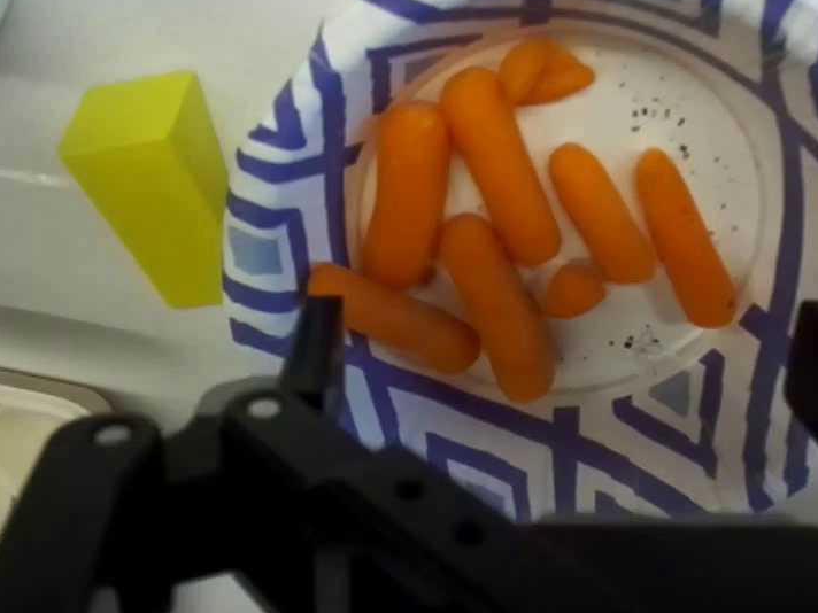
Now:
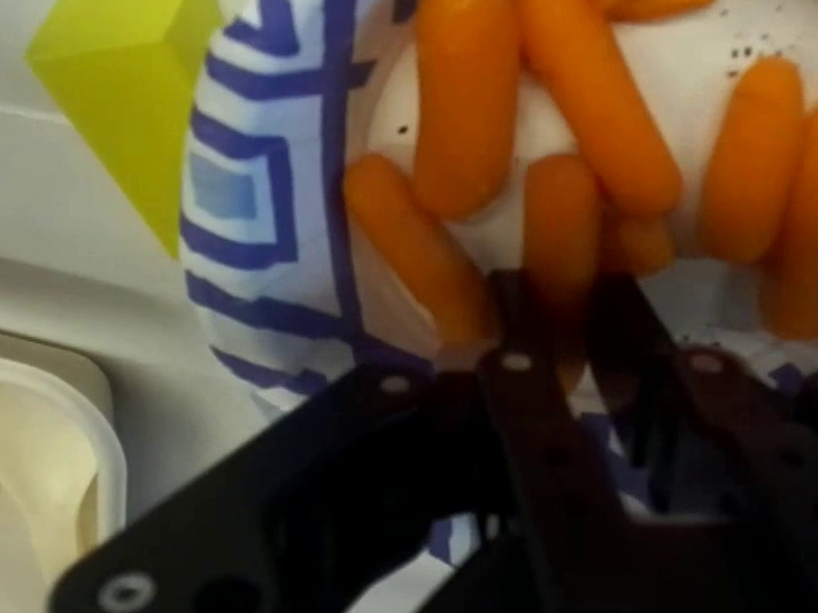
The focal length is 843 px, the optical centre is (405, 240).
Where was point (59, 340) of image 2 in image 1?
[70, 378]
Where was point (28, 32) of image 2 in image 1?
[51, 128]
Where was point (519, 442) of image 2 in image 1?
on the gripper
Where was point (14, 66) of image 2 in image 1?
[39, 154]
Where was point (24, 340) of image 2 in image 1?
[40, 379]
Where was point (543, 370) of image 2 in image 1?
on the gripper
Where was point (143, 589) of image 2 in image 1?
on the gripper
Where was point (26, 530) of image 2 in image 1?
hidden
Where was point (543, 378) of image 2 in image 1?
on the gripper
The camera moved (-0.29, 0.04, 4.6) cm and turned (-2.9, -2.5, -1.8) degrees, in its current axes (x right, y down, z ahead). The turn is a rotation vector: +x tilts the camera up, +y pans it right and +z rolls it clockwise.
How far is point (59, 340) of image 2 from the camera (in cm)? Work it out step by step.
Same point in image 1: (70, 378)
Lens distortion: small
Without the rotation = (70, 378) rotated by (2.9, 2.5, 1.8) degrees = (111, 323)
Parallax in x = 111 - 59 = 52 px
Pixels from centre = 111 - 405 = -294 px
Depth = (focal length × move right - pixels from centre × move ahead) / parallax = (843 × (-0.29) - (-294) × 4.6) / 52 = (-244.47 - (-1352.4)) / 52 = 1107.93 / 52 = 21.3 cm
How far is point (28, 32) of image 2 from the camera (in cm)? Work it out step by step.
Same point in image 1: (51, 128)
Lens distortion: small
Without the rotation = (51, 128) rotated by (2.9, 2.5, 1.8) degrees = (95, 76)
Parallax in x = 95 - 28 = 67 px
Pixels from centre = 95 - 405 = -310 px
Depth = (focal length × move right - pixels from centre × move ahead) / parallax = (843 × (-0.29) - (-310) × 4.6) / 67 = (-244.47 - (-1426)) / 67 = 1181.53 / 67 = 17.6 cm
